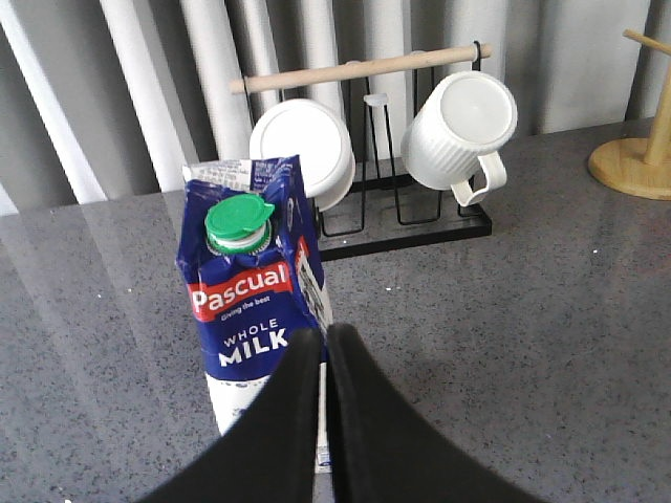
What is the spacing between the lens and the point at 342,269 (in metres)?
0.510

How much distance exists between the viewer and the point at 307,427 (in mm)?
76

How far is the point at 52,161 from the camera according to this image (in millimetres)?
662

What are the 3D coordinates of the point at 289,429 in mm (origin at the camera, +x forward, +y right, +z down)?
(72, -6, 28)

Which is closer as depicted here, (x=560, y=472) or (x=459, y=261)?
(x=560, y=472)

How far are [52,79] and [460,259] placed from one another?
0.480m

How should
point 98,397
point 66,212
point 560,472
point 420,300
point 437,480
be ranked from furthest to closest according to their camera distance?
1. point 66,212
2. point 420,300
3. point 98,397
4. point 560,472
5. point 437,480

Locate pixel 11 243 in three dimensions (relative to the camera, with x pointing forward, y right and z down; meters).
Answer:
(0.614, -0.385, 0.018)

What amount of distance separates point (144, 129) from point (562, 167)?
50.7cm

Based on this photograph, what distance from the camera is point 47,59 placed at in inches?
22.06

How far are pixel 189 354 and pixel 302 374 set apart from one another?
0.379 metres

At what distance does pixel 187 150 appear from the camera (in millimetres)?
640

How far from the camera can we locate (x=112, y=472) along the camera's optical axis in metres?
0.357

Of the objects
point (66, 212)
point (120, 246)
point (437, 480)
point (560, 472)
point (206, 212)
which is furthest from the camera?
point (66, 212)

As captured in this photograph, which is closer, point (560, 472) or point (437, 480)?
point (437, 480)

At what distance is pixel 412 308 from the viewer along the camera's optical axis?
1.495 feet

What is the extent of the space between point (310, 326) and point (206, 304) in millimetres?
55

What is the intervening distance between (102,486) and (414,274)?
30.3 cm

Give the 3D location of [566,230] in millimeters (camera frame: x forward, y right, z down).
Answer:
(525, 234, 2)

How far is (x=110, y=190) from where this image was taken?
0.664 m

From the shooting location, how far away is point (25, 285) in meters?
0.543

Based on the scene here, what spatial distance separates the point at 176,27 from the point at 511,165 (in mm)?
429

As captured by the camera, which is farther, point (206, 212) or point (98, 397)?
point (98, 397)
